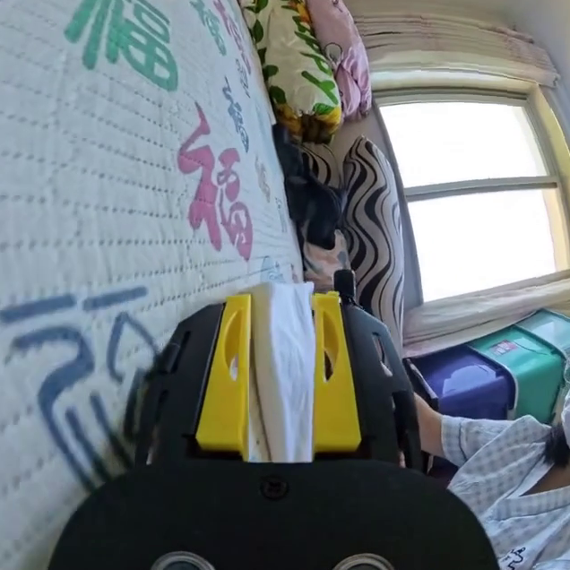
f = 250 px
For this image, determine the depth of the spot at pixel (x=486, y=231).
The camera is 1695 millimetres from the spot at pixel (x=486, y=231).
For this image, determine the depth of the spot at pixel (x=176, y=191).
The camera is 162 millimetres from the spot at pixel (x=176, y=191).
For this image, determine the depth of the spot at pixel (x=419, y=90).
The camera is 1651 millimetres from the spot at pixel (x=419, y=90).
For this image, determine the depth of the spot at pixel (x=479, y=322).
The camera is 1318 millimetres from the spot at pixel (x=479, y=322).
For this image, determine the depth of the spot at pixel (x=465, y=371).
The camera is 1072 millimetres from the spot at pixel (x=465, y=371).
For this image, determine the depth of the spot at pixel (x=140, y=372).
The camera is 107 millimetres from the spot at pixel (x=140, y=372).
